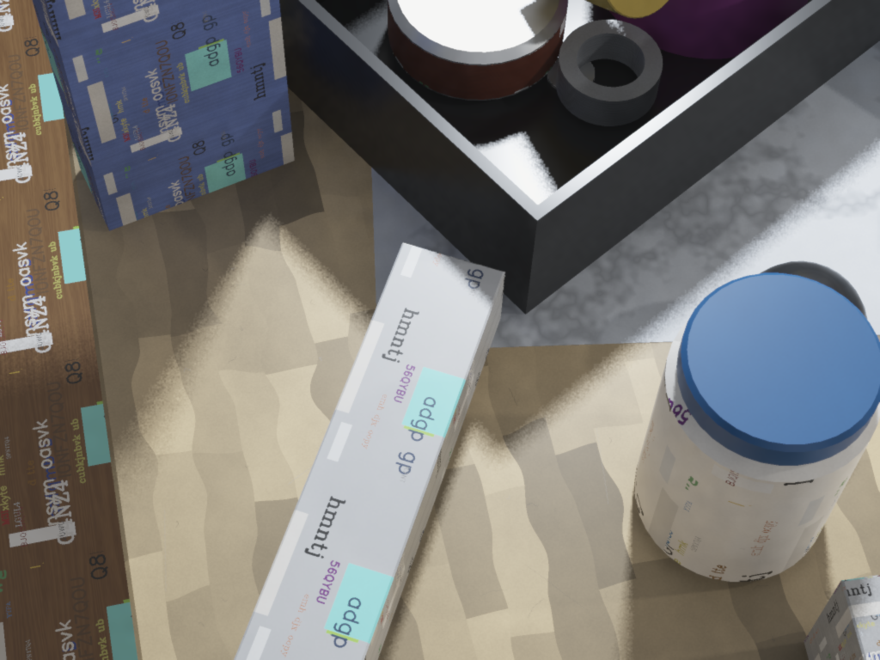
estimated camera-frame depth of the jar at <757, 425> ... 58.6 centimeters
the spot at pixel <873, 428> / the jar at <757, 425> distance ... 5.1 centimeters
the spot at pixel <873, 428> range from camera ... 60.8 centimeters
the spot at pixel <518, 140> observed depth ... 79.0 centimeters
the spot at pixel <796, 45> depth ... 75.1 centimeters
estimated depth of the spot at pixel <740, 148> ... 79.4 centimeters
